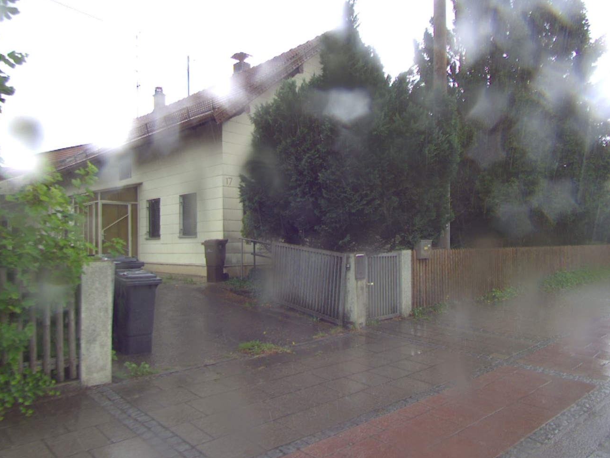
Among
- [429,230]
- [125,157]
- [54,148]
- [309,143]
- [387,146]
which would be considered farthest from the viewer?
[54,148]

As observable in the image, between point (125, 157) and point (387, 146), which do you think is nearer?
point (387, 146)

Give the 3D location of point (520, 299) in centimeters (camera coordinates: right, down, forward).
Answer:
(475, 151, 1087)

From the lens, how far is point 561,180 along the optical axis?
51.0 feet

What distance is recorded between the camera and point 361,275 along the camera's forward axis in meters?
6.98

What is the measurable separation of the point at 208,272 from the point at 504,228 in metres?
9.73

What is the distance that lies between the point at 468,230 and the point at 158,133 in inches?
410

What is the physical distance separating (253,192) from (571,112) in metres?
11.0

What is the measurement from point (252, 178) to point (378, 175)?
259 centimetres

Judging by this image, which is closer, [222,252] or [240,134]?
[222,252]

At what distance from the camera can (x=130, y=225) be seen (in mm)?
13920

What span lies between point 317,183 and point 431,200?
1.99m

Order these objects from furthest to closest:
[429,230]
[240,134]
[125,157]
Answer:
[125,157] > [240,134] > [429,230]

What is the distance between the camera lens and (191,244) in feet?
39.9

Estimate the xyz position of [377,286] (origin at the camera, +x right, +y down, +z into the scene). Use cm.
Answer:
(112, 86, 741)

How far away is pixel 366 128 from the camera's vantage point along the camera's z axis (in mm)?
7325

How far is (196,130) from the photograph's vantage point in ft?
39.7

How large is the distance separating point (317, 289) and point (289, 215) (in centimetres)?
166

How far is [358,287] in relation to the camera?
6.94m

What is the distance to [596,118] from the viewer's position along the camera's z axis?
14.2m

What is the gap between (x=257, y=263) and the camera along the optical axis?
39.1ft

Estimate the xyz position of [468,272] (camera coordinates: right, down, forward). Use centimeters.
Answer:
(318, 82, 950)

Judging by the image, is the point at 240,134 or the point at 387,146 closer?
the point at 387,146
